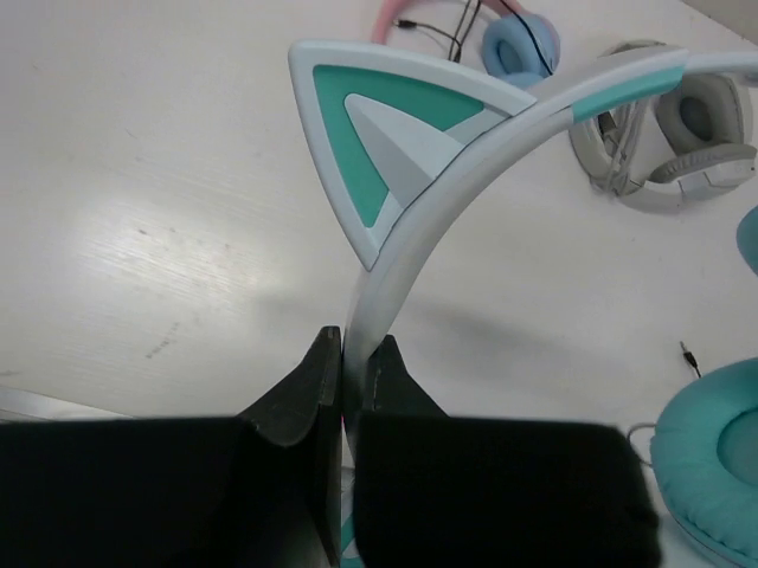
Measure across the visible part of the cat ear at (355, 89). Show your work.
Physical span ~ 4.1 cm
Endpoints: (306, 41), (440, 173)
Apparent span = sqrt((440 - 306)**2 + (173 - 41)**2) = 188 px
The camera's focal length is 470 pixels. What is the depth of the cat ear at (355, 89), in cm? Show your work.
Distance from the camera = focal length * physical span / apparent span = 470 * 4.1 / 188 = 10.2 cm
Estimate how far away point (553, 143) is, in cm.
55.3
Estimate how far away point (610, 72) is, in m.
0.10
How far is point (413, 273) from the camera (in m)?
0.12
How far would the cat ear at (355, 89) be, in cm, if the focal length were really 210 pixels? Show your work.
Distance from the camera = focal length * physical span / apparent span = 210 * 4.1 / 188 = 4.6 cm
